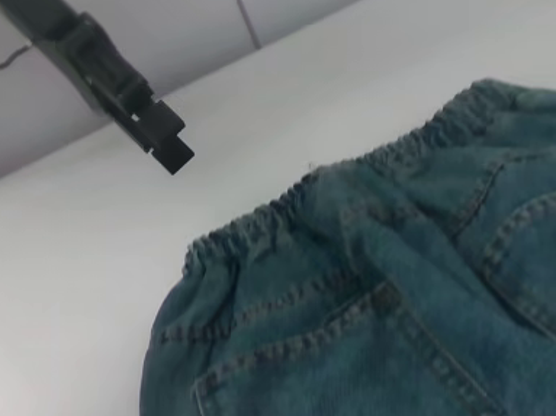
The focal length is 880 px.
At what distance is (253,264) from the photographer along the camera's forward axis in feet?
1.703

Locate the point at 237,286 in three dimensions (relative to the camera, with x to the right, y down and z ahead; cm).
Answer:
(-2.4, 4.5, 50.9)

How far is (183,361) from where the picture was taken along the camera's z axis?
1.519 ft

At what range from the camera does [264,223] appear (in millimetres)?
543

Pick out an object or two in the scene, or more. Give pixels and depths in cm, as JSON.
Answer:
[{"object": "white table", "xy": [21, 318], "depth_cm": 59.7}]

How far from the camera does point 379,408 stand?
39.7 cm

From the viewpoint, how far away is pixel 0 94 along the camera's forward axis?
0.822m

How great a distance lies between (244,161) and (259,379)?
10.92 inches

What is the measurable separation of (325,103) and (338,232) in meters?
0.245

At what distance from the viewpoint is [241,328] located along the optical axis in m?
0.475

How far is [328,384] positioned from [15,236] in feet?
1.268

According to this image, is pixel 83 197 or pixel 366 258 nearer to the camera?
pixel 366 258

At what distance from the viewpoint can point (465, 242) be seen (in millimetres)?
476

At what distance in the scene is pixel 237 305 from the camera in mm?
493

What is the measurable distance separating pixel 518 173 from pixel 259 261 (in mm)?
154

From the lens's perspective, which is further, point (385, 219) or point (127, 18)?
point (127, 18)

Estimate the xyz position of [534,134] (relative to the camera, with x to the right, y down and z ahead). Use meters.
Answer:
(0.151, -0.044, 0.534)

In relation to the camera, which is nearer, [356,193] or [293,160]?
[356,193]
